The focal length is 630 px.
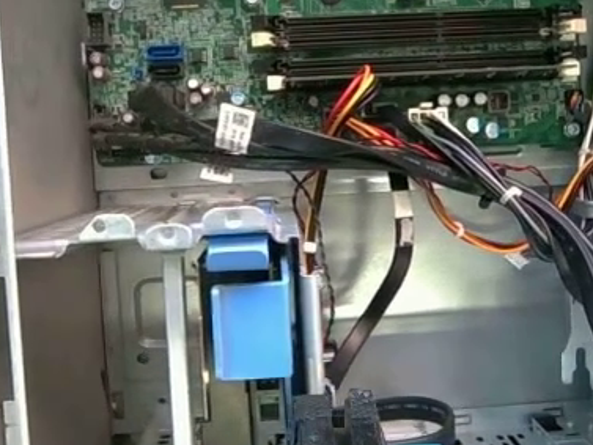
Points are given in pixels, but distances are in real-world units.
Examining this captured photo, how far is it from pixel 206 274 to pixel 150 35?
170 millimetres

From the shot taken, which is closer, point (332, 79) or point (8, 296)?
point (8, 296)

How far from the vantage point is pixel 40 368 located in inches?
9.12

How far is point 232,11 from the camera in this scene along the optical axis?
297 millimetres

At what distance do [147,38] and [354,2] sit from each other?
10.3 centimetres

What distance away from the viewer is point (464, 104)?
29.7 centimetres

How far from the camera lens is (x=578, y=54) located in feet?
0.947

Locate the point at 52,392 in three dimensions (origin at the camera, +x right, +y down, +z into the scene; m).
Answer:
(-0.093, 0.064, 0.243)

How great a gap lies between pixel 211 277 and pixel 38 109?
11.6 cm

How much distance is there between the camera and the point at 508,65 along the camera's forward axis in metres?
0.299

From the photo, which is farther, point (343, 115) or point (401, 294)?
point (401, 294)

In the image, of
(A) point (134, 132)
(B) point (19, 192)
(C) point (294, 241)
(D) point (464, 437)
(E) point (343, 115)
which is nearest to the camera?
(C) point (294, 241)

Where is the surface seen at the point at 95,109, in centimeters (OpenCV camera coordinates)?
(-9.5, -5.4, 29.1)

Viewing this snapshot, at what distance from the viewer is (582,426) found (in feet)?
1.095

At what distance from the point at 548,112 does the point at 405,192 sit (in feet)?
0.331

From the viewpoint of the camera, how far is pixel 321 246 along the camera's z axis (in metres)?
0.327

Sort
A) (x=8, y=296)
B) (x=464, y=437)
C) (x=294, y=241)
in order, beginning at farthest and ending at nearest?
(x=464, y=437) > (x=294, y=241) > (x=8, y=296)

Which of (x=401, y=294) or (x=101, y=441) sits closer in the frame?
(x=101, y=441)

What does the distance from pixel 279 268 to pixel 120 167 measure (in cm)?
16.0

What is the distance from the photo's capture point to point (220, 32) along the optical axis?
29.9cm

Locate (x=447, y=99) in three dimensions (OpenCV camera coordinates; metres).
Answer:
(0.072, -0.059, 0.296)

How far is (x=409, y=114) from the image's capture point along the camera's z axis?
28.4cm
